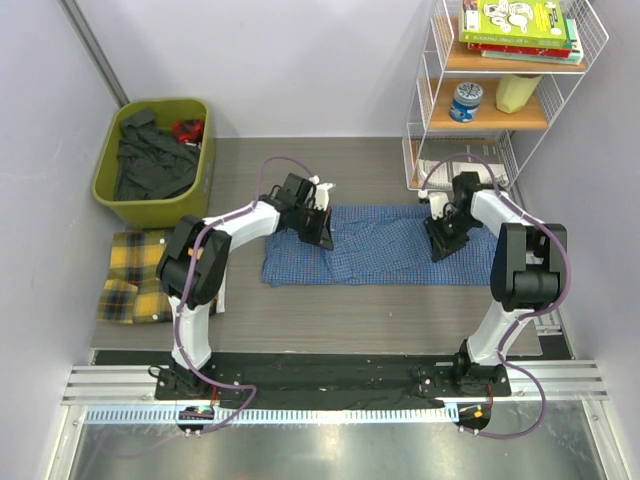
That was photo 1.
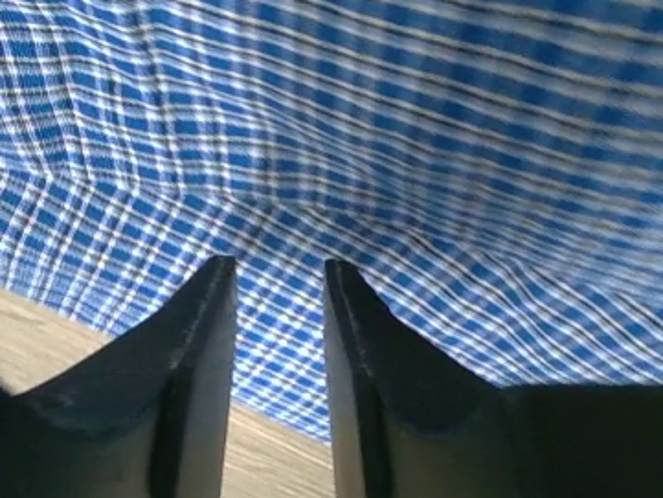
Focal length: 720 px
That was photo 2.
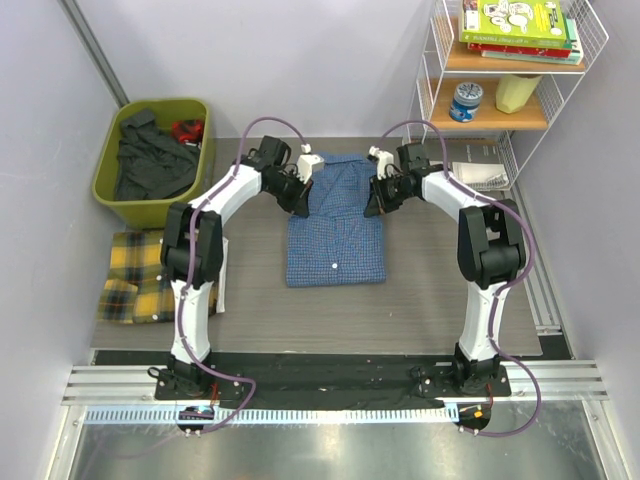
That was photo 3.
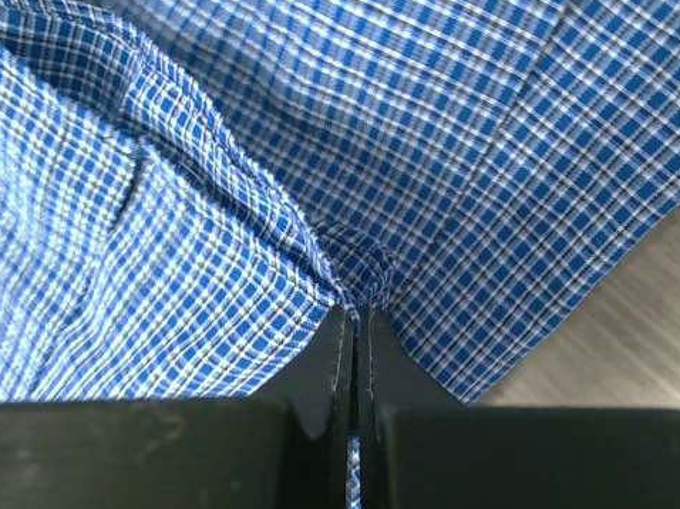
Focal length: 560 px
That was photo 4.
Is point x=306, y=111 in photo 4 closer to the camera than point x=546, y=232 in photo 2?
no
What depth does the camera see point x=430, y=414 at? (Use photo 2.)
7.2 cm
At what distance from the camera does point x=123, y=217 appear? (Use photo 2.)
16.4 cm
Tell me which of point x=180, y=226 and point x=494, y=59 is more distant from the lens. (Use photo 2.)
point x=180, y=226
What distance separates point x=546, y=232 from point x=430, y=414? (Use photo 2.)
9.5 cm
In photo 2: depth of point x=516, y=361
18.5 cm
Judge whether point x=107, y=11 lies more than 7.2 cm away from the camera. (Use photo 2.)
yes
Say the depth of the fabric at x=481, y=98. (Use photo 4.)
17.6 cm
